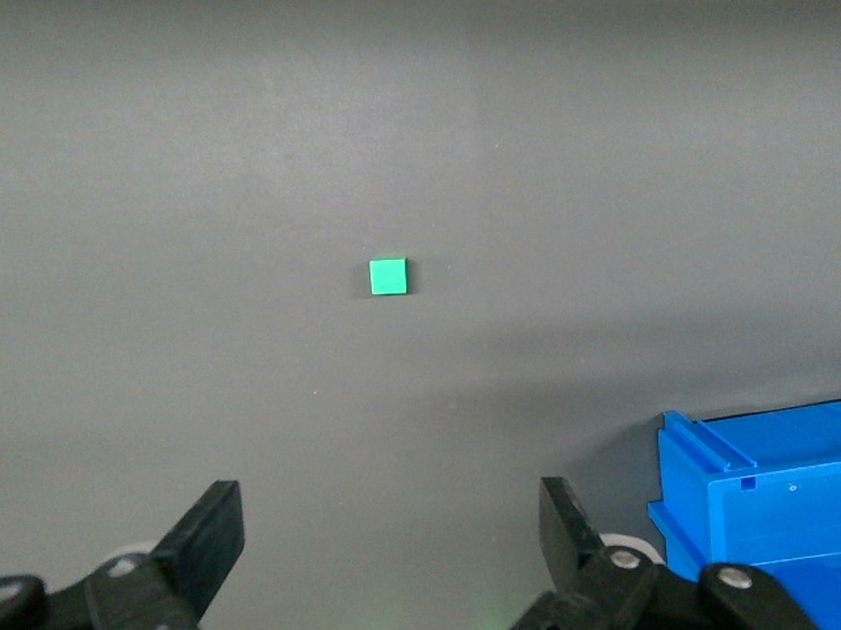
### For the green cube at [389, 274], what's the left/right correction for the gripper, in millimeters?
left: 28 mm

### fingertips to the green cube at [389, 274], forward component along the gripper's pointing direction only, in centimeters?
39.5 cm

